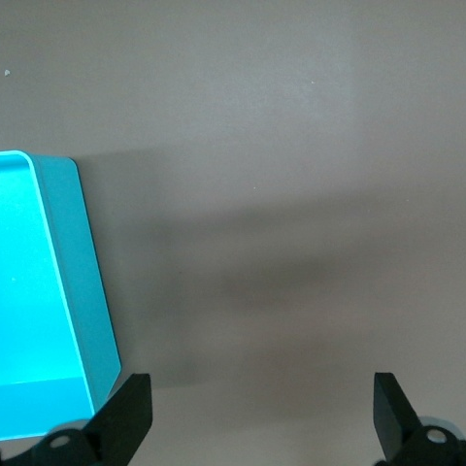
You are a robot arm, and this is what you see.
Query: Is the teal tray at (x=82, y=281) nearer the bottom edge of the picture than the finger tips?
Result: No.
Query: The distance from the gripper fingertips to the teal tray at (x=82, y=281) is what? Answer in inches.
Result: 14.1in.
